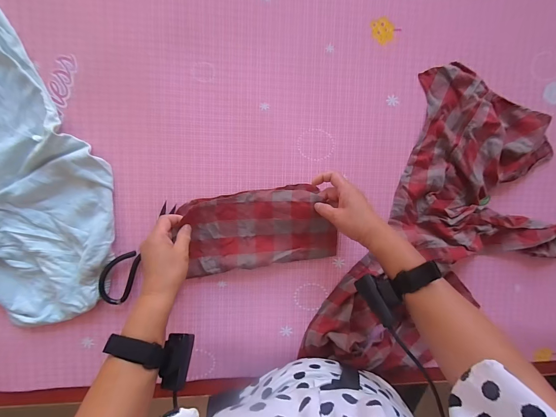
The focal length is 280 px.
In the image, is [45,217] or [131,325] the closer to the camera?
[131,325]

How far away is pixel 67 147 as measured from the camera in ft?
1.437

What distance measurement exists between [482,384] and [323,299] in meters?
0.290

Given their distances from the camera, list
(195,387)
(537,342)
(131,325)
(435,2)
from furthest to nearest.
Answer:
(537,342) > (195,387) > (435,2) > (131,325)

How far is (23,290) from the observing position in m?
0.468

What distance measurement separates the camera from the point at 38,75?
0.433 meters

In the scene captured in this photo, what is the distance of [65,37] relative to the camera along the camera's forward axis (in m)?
0.435

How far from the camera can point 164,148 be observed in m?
0.464

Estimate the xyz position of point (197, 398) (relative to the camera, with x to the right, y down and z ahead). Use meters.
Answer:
(-0.151, 0.357, 0.523)

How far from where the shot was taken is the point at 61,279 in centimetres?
46.1

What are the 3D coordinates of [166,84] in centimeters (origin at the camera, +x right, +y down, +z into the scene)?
(-18.0, -20.1, 45.1)

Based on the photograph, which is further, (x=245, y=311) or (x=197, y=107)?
(x=245, y=311)

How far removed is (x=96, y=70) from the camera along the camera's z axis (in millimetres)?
443

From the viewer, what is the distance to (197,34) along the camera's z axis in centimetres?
45.0

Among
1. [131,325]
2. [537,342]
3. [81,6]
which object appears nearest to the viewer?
[131,325]

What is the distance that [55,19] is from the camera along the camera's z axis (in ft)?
1.406

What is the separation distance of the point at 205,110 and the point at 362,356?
50.9 centimetres

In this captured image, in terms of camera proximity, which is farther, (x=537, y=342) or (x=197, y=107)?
(x=537, y=342)

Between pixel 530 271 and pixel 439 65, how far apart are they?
451 millimetres

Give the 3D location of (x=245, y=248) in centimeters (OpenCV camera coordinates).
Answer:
(-5.7, 6.9, 48.7)

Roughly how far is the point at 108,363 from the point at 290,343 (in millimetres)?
302

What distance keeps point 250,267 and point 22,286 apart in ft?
1.253

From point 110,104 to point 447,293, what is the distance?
0.561 meters
